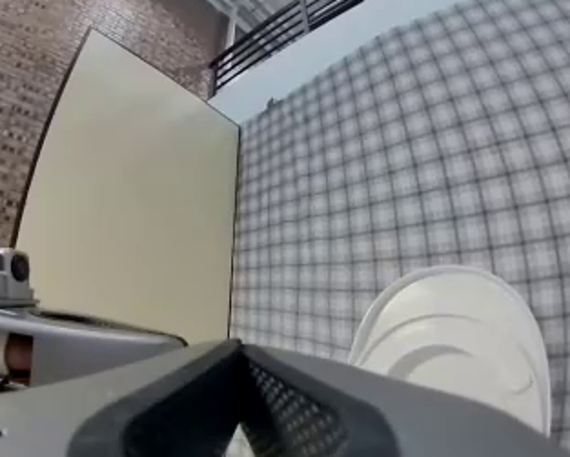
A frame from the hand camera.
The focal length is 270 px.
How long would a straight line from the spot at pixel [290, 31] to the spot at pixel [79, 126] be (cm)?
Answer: 276.0 centimetres
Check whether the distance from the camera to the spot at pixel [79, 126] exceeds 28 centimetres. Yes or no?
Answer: Yes
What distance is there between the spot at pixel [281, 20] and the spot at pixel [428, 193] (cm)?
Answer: 300.2 centimetres
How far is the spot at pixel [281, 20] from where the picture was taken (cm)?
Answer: 264.1 centimetres
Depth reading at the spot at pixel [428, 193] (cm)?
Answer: 70.2 centimetres
